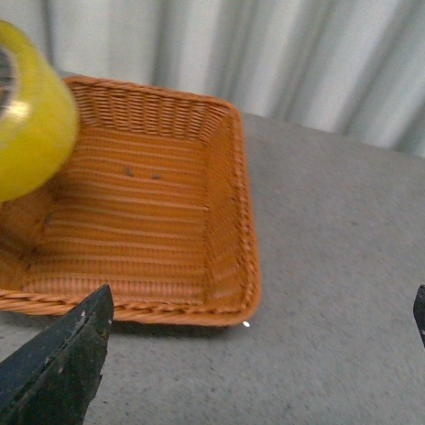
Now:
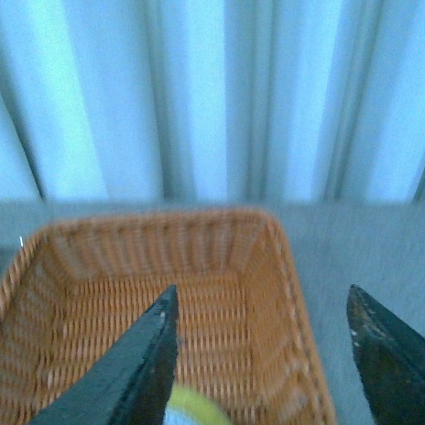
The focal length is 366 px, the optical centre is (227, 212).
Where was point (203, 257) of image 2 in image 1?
[180, 127]
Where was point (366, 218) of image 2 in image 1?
[300, 135]
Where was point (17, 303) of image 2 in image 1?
hidden
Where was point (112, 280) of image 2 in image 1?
[111, 129]
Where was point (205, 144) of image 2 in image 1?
[194, 49]
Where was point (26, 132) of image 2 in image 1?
[48, 3]
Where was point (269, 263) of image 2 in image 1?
[227, 133]
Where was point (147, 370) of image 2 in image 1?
on the gripper
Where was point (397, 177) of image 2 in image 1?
[328, 109]
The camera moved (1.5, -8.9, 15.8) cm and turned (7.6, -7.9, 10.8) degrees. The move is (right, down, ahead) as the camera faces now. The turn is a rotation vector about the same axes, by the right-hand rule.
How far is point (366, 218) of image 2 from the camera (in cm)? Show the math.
Same point in image 1: (300, 135)
Lens distortion: small
Corrected for the turn = (300, 135) rotated by (-7.6, 7.9, -10.8) degrees = (340, 165)
Shift in y = 165 - 218 = -53 px
Pixels from centre = 165 - 212 = -47 px
Depth = (focal length * move down - pixels from centre * move ahead) / shift = (366 * (-8.9) - (-47) * 15.8) / (-53) = (-3257.4 - (-742.6)) / (-53) = -2514.8 / (-53) = 47.4 cm
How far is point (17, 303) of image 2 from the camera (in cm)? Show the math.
Same point in image 1: hidden, so can't triangulate
Estimated depth ≈ 28.9 cm
